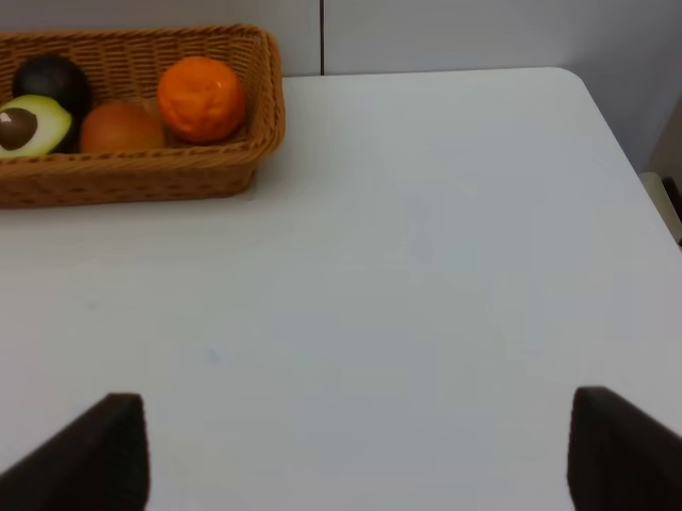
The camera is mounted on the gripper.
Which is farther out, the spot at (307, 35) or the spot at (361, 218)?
spot at (307, 35)
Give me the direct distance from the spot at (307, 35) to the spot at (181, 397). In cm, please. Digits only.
39.0
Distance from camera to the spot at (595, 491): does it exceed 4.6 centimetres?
Yes
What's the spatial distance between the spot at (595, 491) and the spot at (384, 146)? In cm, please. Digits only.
51.1
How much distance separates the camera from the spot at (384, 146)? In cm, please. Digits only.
59.8
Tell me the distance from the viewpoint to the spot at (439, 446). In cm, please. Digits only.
39.5
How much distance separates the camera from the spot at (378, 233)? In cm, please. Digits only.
52.0
